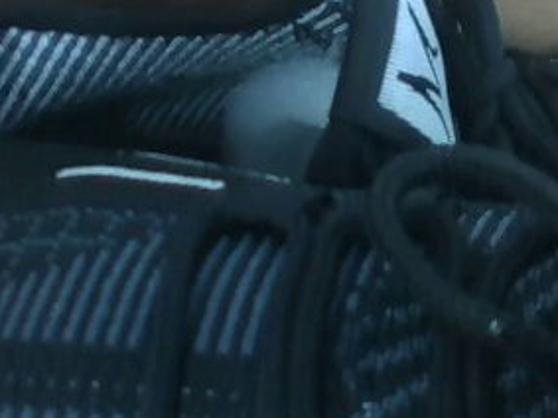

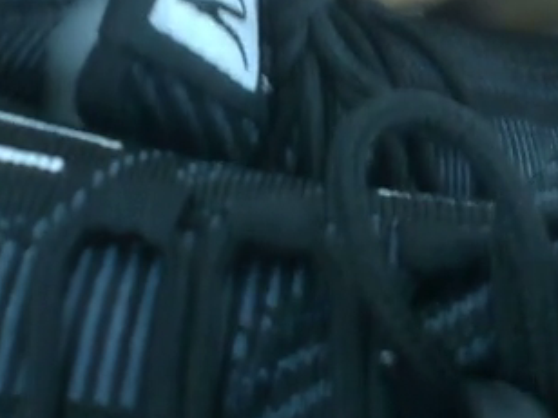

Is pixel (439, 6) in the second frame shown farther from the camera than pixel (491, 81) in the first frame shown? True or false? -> true
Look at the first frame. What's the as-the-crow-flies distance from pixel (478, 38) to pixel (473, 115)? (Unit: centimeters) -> 1.5 cm
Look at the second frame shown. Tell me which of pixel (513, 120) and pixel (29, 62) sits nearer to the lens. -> pixel (29, 62)
